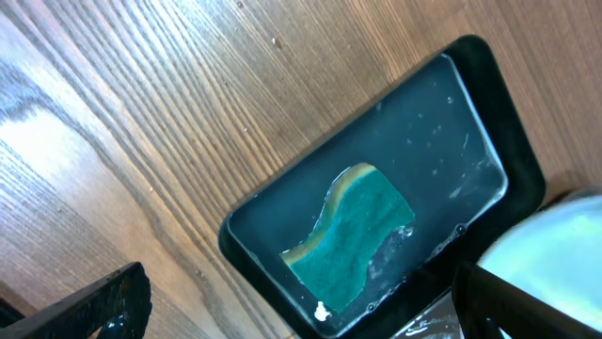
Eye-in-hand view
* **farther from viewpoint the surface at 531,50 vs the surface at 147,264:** the surface at 531,50
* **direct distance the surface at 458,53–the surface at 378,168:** 133 millimetres
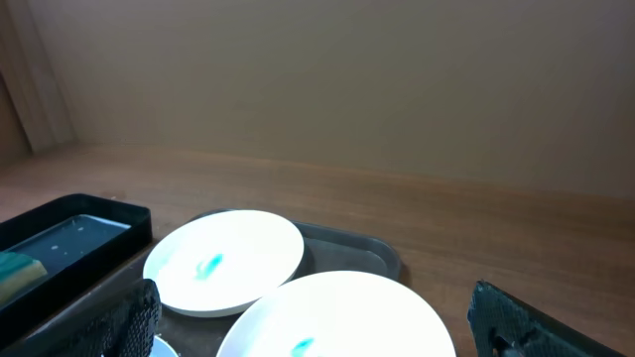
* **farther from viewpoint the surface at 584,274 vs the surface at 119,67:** the surface at 119,67
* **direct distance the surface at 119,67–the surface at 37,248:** 490 millimetres
